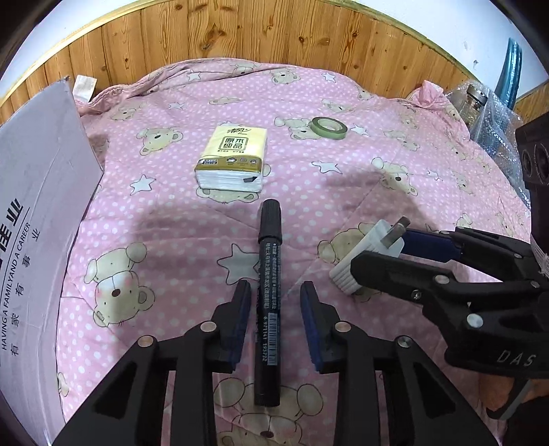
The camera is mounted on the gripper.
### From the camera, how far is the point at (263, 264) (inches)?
5 in

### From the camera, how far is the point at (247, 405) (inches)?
3 in

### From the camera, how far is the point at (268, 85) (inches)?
12 in

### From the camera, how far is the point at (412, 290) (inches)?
3 in

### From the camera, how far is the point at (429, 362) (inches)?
2 in

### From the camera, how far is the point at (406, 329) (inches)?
4 in

